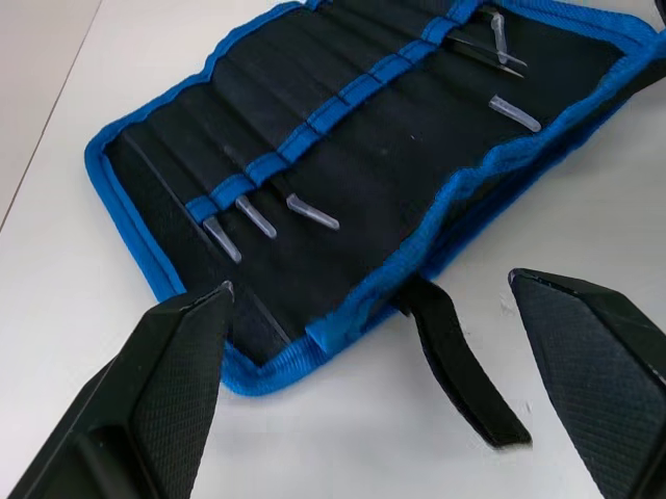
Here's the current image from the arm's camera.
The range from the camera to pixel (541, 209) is 15.2 cm.
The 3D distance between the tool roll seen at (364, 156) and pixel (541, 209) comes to 7.1 cm.
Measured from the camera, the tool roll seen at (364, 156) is 16.7 cm away.
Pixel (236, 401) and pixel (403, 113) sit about 13.3 cm from each other.
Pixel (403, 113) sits 17.7 cm from the camera.
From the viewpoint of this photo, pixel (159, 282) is 15.4 cm away.
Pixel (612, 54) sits 17.6 cm from the camera.
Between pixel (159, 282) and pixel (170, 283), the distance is 0.4 cm.
